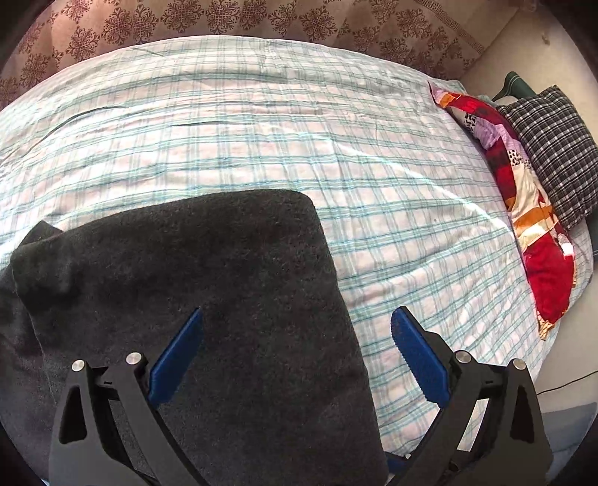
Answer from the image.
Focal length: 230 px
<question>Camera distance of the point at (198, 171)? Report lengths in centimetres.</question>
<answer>20.5cm.</answer>
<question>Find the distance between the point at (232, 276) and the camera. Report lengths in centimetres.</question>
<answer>15.8cm.</answer>
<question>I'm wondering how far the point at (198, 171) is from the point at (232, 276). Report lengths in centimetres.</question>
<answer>11.8cm.</answer>
